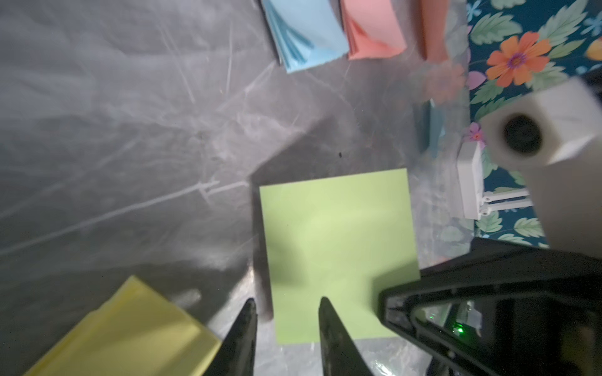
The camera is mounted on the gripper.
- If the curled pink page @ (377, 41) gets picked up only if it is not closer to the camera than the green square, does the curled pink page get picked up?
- Yes
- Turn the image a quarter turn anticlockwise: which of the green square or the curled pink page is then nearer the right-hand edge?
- The green square
